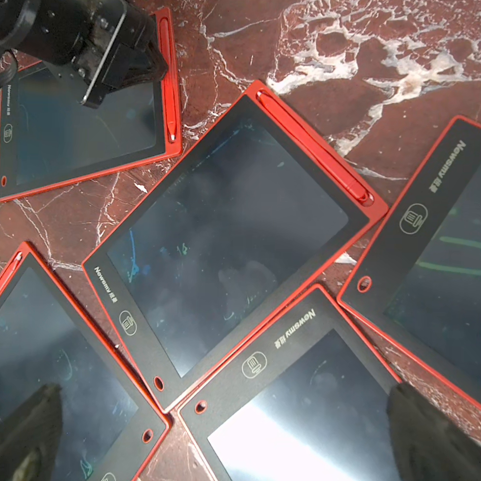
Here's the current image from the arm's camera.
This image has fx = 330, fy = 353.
The writing tablet seen at [261, 206] — depth?
(A) 258 mm
(B) 176 mm
(C) 560 mm
(D) 380 mm
(A) 258 mm
Teleop question: on the wrist feed, do I drive up or down to aim at the stylus seen at [277, 110]?
(A) down
(B) up
(B) up
Along the approach direction, how far is the stylus seen at [277, 110] past the fingertips?
(A) 103 mm
(B) 210 mm
(C) 25 mm
(D) 50 mm
(B) 210 mm
In which lateral direction, left or right, does the writing tablet seen at [261, 206] sit relative to the gripper?
(A) right
(B) left
(A) right
Could you tell me how far to the left or right the stylus seen at [277, 110] is from the fingers?
(A) 42 mm to the right
(B) 42 mm to the left
(A) 42 mm to the right
